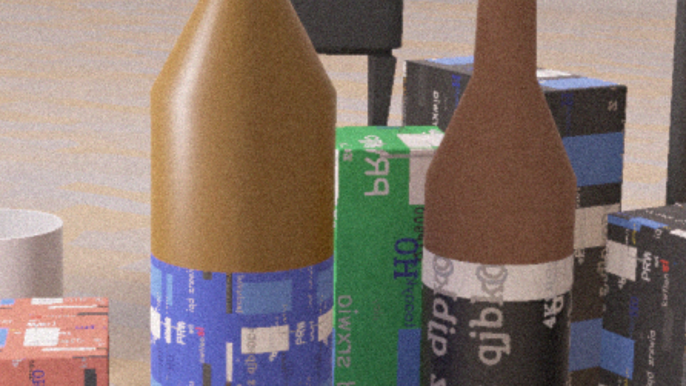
the surface at [13, 76] z distance from camera (centimetres) ... 245.7
depth diff the surface at [8, 362] - the surface at [179, 137] (centimetres) ... 13.0
camera-to-surface at [249, 3] distance (centimetres) ... 77.0
the surface at [586, 372] / the surface at [179, 137] distance (centimetres) ... 36.4
sensor-to-surface at [236, 14] distance (centimetres) ... 76.9
the surface at [13, 76] ↔ the surface at [8, 362] distance (centimetres) ... 160.8
